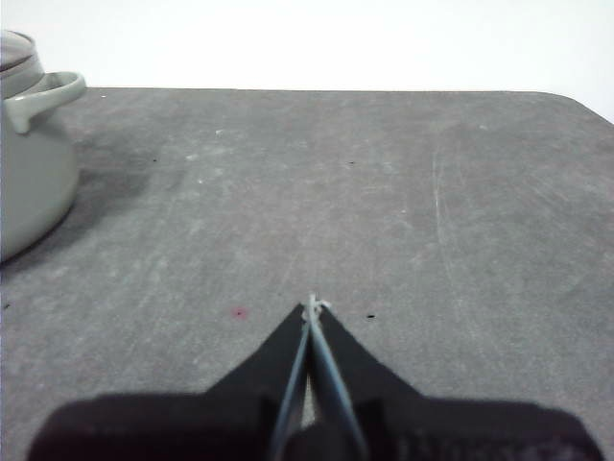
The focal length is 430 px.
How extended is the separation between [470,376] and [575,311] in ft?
0.34

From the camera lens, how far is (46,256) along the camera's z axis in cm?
34.5

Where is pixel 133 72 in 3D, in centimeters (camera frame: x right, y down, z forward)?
(-29.3, -25.4, 70.4)

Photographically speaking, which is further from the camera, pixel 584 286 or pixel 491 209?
pixel 491 209

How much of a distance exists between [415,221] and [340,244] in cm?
7.9

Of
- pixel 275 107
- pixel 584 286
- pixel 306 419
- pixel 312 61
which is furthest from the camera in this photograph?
pixel 312 61

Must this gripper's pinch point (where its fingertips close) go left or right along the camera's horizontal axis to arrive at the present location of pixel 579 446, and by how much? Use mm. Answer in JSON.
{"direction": "right", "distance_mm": 33}

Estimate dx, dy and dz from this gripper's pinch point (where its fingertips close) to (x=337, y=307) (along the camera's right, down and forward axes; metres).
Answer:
(0.016, 0.029, 0.168)

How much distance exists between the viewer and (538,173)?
0.48 meters

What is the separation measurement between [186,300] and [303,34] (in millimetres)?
513

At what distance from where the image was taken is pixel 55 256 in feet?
1.13

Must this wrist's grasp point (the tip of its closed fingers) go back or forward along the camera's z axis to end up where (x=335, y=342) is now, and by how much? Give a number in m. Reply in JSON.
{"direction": "back", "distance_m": 0.033}

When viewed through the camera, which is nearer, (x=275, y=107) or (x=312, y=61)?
(x=275, y=107)

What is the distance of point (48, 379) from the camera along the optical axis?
0.25 metres

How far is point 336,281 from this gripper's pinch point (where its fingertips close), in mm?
192

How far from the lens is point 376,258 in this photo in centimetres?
34.8

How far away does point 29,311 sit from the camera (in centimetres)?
29.5

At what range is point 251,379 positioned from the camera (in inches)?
3.29

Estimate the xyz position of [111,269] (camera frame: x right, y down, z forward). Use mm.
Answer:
(-156, 31, 334)

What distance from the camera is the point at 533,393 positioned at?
9.77 inches

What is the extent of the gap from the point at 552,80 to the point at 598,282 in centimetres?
50.4

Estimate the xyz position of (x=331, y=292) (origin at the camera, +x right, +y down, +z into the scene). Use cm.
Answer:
(1.2, 4.6, 31.5)

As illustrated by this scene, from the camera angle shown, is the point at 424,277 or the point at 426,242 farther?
the point at 426,242

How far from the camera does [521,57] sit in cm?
68.8

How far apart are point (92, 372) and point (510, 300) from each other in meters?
0.28

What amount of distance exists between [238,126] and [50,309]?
35.2 centimetres

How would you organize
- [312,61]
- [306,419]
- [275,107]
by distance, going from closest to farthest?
[306,419]
[275,107]
[312,61]
